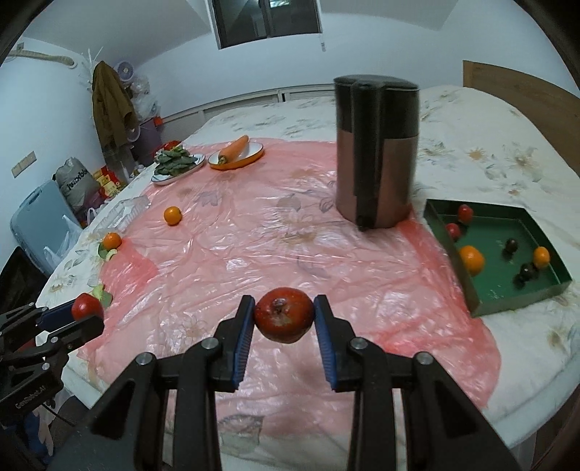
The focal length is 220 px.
- distance from pixel (405, 169) to pixel (347, 223) (millimetres): 132
- distance from pixel (223, 187) to pixel (320, 223) (millimetres): 255
- distance from pixel (266, 263) to pixel (270, 140) (millimetres): 521
